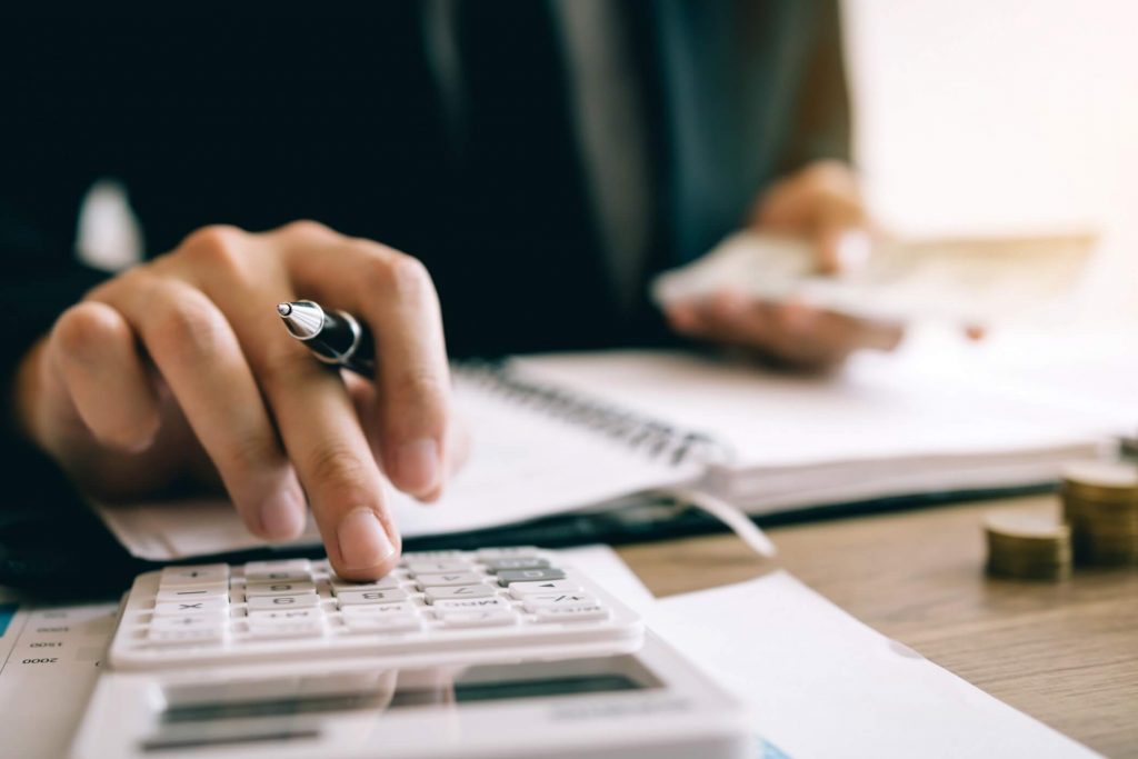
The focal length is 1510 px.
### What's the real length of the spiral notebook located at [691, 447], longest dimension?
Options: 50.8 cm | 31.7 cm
31.7 cm

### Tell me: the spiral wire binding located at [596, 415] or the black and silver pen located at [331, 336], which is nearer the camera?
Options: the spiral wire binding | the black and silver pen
the black and silver pen

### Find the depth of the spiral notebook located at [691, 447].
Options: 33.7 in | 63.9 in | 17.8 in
17.8 in

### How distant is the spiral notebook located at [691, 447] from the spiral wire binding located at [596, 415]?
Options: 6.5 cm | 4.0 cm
6.5 cm

